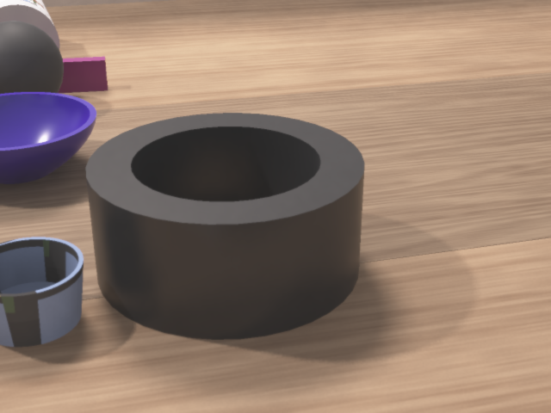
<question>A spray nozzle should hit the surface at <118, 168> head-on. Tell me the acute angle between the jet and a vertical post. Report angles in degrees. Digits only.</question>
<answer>0</answer>
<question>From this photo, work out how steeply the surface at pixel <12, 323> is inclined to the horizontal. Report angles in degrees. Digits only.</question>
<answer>82</answer>
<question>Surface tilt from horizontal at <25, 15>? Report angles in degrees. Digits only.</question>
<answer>90</answer>
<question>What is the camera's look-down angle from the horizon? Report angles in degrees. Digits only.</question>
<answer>27</answer>
